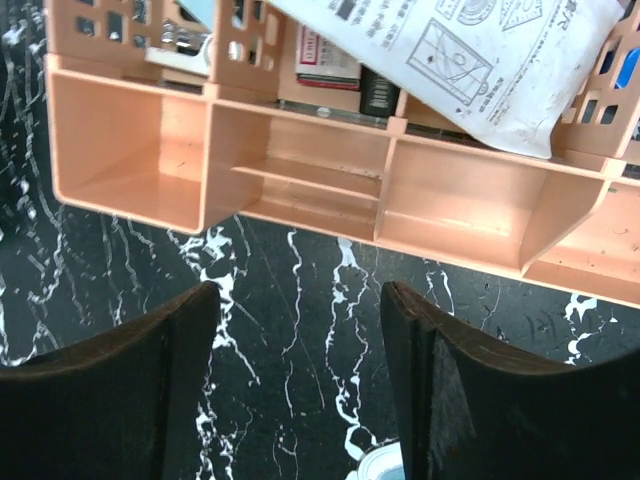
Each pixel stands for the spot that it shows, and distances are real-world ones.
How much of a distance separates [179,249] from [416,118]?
194 millimetres

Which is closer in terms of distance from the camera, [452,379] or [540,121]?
[452,379]

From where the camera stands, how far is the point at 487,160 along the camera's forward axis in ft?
0.742

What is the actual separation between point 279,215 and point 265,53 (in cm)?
8.9

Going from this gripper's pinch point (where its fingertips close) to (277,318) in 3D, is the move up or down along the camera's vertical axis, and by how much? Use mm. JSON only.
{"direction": "down", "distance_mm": 40}

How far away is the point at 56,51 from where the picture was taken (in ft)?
0.580

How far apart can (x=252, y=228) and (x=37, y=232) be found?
0.636 feet

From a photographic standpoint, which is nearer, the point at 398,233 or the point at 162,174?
the point at 398,233

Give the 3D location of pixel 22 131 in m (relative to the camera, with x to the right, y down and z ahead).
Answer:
(-0.229, -0.086, 0.298)

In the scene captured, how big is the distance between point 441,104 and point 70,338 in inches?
14.49

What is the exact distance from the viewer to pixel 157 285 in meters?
0.313

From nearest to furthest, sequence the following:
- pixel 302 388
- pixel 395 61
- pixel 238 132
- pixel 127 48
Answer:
pixel 395 61, pixel 238 132, pixel 127 48, pixel 302 388

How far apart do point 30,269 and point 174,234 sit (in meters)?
0.153

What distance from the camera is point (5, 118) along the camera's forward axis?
0.298 m

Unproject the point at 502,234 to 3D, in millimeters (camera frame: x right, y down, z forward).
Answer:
(109, -6, 235)

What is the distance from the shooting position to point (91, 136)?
208 millimetres

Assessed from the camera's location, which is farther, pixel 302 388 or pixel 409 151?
pixel 302 388

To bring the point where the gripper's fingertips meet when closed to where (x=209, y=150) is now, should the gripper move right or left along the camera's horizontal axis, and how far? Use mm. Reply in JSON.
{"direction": "left", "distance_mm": 42}

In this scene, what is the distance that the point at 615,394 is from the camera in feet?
0.132

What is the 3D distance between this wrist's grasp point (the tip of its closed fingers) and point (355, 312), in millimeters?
139

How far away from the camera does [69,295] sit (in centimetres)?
33.8

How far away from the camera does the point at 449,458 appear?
3.08 inches

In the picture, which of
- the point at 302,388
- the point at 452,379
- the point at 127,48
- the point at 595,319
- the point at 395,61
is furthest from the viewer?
the point at 302,388

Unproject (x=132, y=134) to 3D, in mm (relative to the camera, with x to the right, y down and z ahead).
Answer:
(-116, -67, 241)

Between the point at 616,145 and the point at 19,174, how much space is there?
0.388 meters

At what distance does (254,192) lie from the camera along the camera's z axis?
9.55 inches

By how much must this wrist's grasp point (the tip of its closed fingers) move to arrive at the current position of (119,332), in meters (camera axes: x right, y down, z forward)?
(-0.038, 0.004, -0.059)
